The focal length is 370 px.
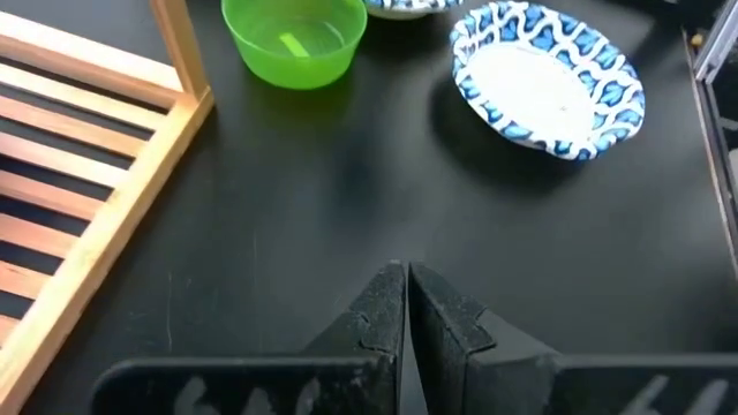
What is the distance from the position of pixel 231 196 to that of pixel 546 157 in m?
0.281

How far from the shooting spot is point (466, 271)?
0.930 ft

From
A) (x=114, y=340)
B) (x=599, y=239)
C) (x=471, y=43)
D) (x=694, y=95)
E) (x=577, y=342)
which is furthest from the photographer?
(x=694, y=95)

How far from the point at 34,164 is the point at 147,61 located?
4.17 inches

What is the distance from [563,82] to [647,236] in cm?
18.0

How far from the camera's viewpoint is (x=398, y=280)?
0.296ft

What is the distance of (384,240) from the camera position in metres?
0.284

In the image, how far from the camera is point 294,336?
9.50 inches

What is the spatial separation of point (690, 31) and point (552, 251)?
0.442 metres

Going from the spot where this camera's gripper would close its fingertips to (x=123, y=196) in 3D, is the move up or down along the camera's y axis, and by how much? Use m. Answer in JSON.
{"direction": "up", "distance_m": 0.029}

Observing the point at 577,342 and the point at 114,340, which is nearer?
the point at 114,340

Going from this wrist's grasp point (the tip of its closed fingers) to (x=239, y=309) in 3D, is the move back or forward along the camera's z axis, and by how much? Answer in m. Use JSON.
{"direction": "forward", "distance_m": 0.134}

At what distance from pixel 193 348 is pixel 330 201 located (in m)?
0.136

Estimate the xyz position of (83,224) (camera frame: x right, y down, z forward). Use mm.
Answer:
(-193, 9, 247)

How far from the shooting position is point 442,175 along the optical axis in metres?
0.321

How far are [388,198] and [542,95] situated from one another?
0.215 m

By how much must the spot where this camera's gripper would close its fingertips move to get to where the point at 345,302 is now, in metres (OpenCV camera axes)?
(-0.029, 0.044, 0.147)

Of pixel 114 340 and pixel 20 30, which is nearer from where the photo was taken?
pixel 114 340

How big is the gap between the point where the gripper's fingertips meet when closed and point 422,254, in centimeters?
17.7

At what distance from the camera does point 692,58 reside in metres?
0.475

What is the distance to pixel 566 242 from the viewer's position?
1.023 ft

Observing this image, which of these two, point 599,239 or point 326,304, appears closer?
point 326,304

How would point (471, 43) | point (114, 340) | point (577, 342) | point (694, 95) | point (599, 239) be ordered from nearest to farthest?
point (114, 340), point (577, 342), point (599, 239), point (471, 43), point (694, 95)

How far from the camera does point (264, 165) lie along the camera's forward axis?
11.63 inches

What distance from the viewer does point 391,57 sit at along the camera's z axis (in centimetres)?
37.5

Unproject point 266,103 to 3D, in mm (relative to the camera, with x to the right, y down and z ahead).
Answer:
(-91, -94, 323)

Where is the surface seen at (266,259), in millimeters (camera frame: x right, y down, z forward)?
(-74, 34, 261)
